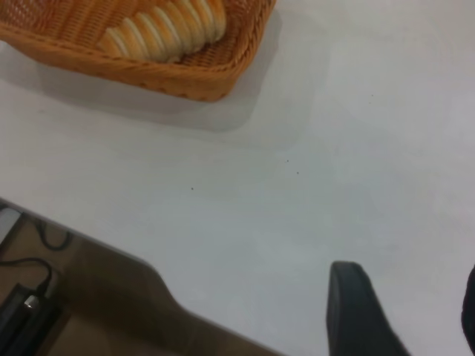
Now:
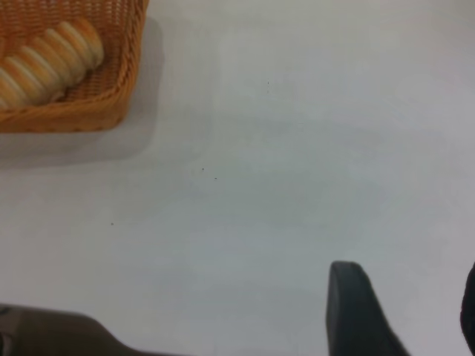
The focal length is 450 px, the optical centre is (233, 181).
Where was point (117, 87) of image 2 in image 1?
[234, 63]
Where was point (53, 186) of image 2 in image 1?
[149, 141]
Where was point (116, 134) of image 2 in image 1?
[215, 108]
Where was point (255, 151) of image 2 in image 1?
[344, 158]
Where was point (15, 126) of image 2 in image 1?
[131, 77]
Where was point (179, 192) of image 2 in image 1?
[260, 177]
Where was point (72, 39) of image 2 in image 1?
[201, 10]
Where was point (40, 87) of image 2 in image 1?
[162, 47]
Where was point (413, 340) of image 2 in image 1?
out of view
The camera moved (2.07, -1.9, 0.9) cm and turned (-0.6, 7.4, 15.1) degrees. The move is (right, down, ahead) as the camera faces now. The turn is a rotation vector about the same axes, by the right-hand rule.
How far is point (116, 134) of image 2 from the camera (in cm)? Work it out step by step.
Match in image 1: (215, 108)
Lens distortion: small
Without the rotation = (215, 108) rotated by (0.6, -7.4, -15.1) degrees = (137, 117)
Disparity in x = 137 - 116 = 21 px
Pixels from centre = 137 - 233 = -96 px
Depth = (focal length * move right - pixels from centre * move ahead) / disparity = (450 * 2.07 - (-96) * 0.9) / 21 = (931.5 - (-86.4)) / 21 = 1017.9 / 21 = 48.5 cm
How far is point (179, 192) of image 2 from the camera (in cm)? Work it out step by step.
Match in image 1: (260, 177)
Lens distortion: small
Without the rotation = (260, 177) rotated by (0.6, -7.4, -15.1) degrees = (200, 173)
Disparity in x = 200 - 179 = 21 px
Pixels from centre = 200 - 233 = -33 px
Depth = (focal length * move right - pixels from centre * move ahead) / disparity = (450 * 2.07 - (-33) * 0.9) / 21 = (931.5 - (-29.7)) / 21 = 961.2 / 21 = 45.8 cm
